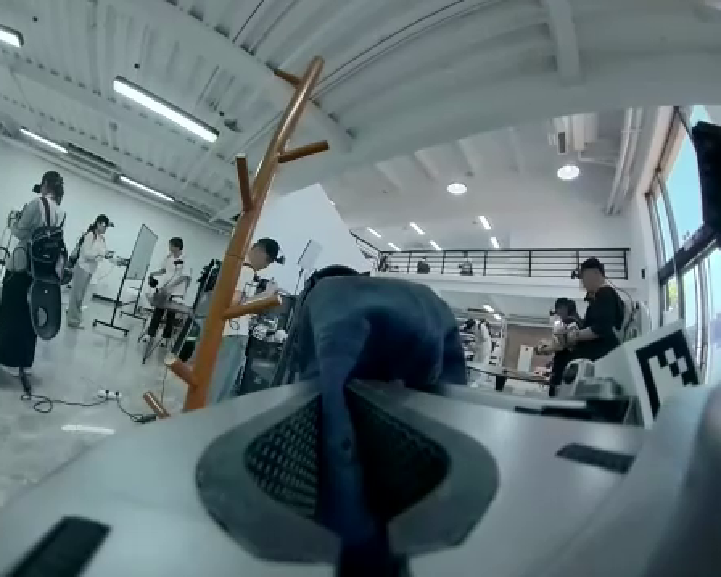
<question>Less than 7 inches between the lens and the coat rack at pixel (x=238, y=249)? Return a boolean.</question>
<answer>False</answer>
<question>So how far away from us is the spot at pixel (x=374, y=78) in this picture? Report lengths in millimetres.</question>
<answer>About 1464 millimetres</answer>
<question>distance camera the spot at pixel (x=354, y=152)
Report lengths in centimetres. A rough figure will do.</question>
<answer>About 212 centimetres</answer>
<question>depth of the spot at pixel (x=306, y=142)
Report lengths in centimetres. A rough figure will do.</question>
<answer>About 237 centimetres</answer>
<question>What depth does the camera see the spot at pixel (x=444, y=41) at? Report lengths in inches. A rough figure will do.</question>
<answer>About 42 inches</answer>
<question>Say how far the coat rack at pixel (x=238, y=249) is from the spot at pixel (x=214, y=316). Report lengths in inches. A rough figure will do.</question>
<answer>About 4 inches</answer>
